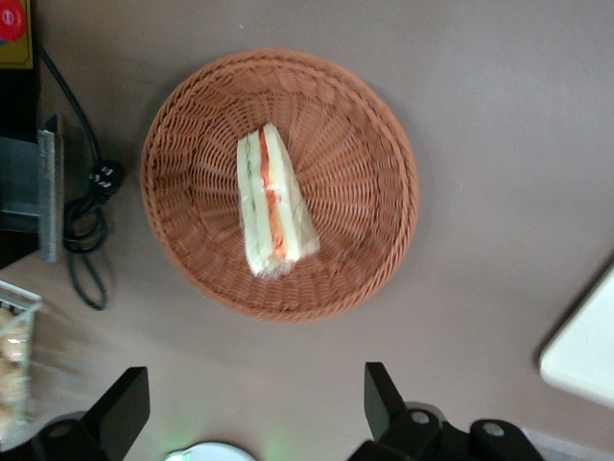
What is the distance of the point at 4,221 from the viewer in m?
0.407

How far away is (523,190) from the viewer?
0.404 meters

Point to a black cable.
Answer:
(86, 239)

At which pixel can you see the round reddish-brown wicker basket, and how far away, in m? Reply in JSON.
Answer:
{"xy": [192, 259], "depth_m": 0.442}

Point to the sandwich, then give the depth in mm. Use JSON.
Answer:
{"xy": [273, 205], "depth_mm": 346}

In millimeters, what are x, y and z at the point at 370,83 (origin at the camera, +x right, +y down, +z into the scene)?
(63, -156, 381)

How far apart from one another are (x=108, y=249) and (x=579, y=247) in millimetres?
587

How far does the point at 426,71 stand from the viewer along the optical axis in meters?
0.371

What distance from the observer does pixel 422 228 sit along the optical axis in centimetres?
43.6

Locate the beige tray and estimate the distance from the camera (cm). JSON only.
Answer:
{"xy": [588, 351], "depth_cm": 46.7}

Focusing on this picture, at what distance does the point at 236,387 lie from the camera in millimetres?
575

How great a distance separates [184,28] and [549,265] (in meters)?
0.483

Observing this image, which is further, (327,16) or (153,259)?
(153,259)

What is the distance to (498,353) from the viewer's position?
49.1cm

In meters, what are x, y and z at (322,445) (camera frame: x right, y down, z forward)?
(0.022, 0.340, 0.600)

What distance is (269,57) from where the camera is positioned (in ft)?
1.094

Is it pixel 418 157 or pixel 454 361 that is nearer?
pixel 418 157

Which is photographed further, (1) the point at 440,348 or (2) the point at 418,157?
(1) the point at 440,348

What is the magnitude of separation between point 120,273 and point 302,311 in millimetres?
271

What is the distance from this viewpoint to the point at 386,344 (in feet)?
1.665

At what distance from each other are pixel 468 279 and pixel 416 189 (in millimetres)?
162
